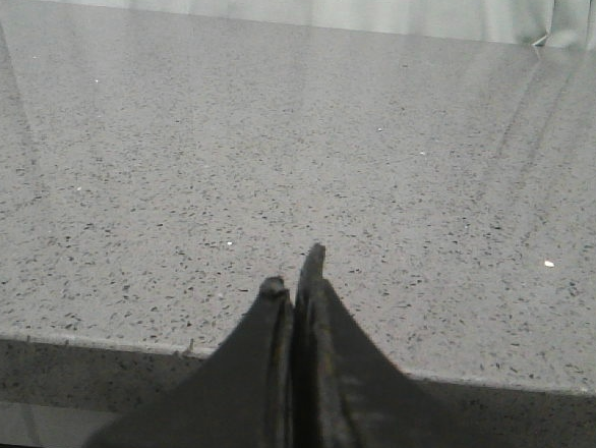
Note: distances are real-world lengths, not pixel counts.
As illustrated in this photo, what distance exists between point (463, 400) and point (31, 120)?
0.340m

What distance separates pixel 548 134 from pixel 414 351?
298 mm

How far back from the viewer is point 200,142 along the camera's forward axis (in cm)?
35.3

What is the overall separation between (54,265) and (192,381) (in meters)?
0.180

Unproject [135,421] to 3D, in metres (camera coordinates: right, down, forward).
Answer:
(-0.020, 0.024, 0.062)

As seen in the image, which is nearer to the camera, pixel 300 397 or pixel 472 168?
pixel 300 397

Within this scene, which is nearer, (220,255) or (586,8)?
(220,255)

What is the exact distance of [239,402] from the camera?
68 millimetres

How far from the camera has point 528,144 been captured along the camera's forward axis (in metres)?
0.392

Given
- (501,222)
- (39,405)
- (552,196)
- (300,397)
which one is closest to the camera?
(300,397)

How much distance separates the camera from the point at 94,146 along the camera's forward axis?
0.335m

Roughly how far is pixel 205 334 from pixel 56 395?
0.064 metres

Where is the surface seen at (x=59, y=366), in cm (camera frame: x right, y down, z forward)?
(-9.1, 5.4, 19.5)

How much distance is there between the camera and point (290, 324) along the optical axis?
11.1 centimetres

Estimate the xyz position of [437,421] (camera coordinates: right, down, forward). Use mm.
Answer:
(18, 26, 67)

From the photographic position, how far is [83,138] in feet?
1.126

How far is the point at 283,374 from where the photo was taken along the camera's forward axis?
0.293 feet

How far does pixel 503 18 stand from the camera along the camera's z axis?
71.4cm

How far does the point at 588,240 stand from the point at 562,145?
0.487ft

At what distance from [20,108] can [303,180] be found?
234 millimetres

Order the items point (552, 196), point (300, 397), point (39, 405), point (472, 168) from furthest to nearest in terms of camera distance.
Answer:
point (472, 168) > point (552, 196) > point (39, 405) > point (300, 397)

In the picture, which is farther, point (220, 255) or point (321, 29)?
point (321, 29)

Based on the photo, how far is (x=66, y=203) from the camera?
272 millimetres
